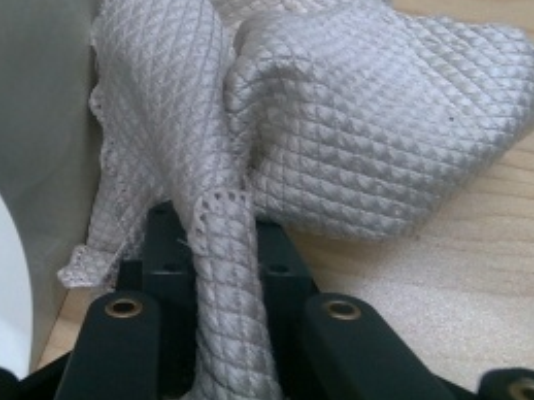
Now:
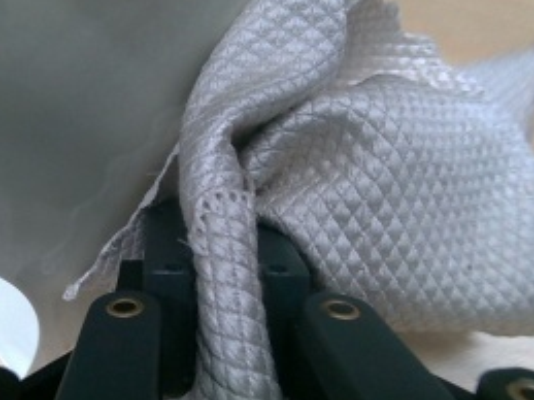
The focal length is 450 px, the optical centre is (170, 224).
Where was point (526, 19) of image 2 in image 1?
out of view
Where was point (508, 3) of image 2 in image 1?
out of view
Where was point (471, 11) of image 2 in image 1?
out of view
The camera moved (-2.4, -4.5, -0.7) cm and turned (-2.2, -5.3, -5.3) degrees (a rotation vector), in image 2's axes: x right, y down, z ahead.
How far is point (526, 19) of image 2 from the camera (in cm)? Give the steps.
In image 1: out of view, so can't triangulate
Depth ≈ 16.1 cm
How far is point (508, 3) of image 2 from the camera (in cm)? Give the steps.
In image 1: out of view, so can't triangulate
Depth ≈ 16.5 cm
